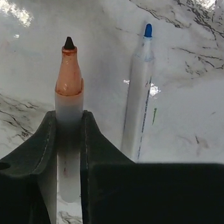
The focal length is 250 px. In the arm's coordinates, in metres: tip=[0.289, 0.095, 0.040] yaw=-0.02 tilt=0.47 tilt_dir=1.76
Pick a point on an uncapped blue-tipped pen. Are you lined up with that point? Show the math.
Uncapped blue-tipped pen: at (138, 102)
Going straight down, the gripper lands at: (71, 117)
Gap right in the image ≈ 0.041 m
Gap up in the image ≈ -0.001 m
Image right, in the arm's axes = (cos(yaw), sin(yaw)) = (cos(-0.02), sin(-0.02)) = (1.000, -0.020)
Image up, in the arm's axes = (-sin(yaw), cos(yaw)) = (0.020, 1.000)
Move = gap right * image right + gap up * image up = 0.041 * (1.000, -0.020) + (-0.001) * (0.020, 1.000) = (0.041, -0.002) m
Goal = tip + move = (0.289, 0.095) + (0.041, -0.002) = (0.330, 0.093) m
Length of the move = sqrt(0.041^2 + (-0.002)^2) = 0.041 m
Lined up (within 0.02 m)? 0.041 >= 0.02, so no
